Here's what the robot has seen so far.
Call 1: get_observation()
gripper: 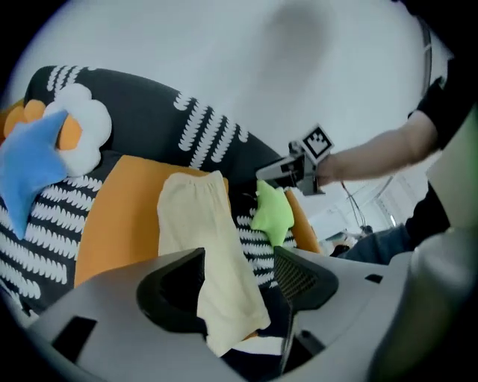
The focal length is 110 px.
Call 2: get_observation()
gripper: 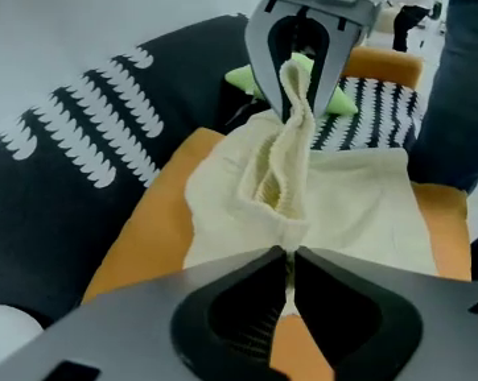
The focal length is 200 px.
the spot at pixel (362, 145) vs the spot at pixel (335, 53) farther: spot at pixel (362, 145)
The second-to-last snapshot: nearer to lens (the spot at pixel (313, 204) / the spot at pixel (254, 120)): spot at pixel (254, 120)
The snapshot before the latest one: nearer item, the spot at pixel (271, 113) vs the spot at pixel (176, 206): spot at pixel (176, 206)
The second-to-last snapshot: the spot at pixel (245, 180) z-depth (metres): 0.585
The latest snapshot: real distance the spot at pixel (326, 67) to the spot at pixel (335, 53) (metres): 0.016
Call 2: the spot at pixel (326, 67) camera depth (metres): 0.129
